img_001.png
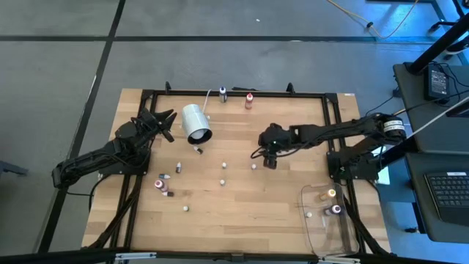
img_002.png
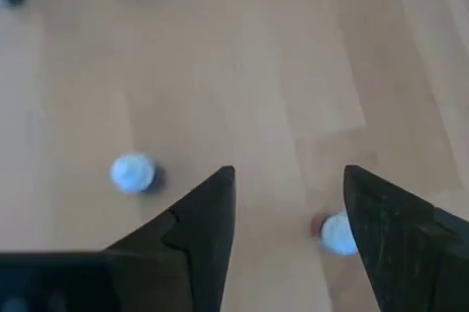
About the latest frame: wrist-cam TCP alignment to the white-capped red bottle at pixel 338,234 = 1.1 inches right / 1.7 inches down.
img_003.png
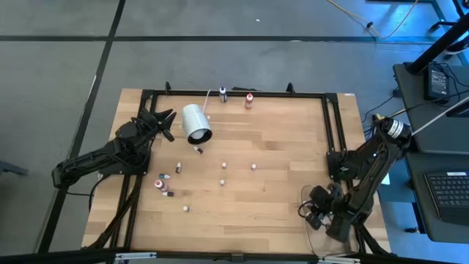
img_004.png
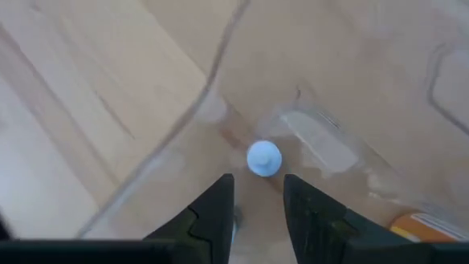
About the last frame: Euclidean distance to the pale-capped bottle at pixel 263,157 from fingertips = 2.1 inches.
